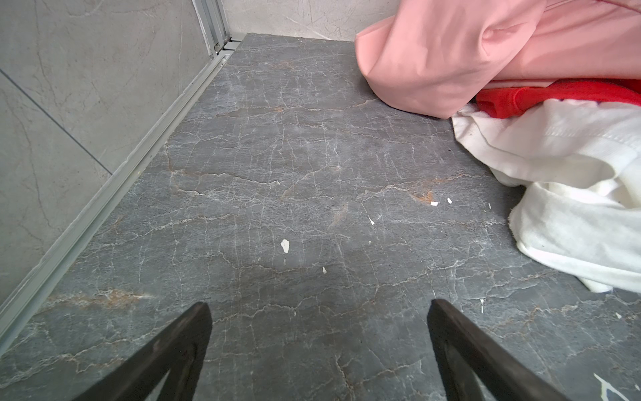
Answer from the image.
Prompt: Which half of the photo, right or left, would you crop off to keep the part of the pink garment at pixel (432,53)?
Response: Left.

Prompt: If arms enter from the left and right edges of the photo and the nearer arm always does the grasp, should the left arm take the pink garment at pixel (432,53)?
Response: No.

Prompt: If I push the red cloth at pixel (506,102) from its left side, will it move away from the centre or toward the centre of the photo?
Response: Away from the centre.

